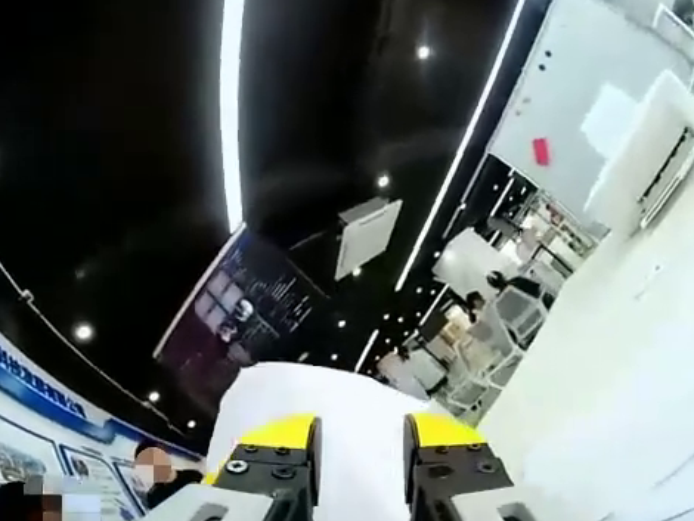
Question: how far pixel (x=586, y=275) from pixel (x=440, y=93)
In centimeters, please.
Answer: 326.8

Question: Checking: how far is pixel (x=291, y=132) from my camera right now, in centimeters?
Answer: 248.8

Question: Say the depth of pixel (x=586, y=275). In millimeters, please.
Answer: 719

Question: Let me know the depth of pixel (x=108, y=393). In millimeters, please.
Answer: 2359

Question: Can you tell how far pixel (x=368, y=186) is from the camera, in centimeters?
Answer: 366.3

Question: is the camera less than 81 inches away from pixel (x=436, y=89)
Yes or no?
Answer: no

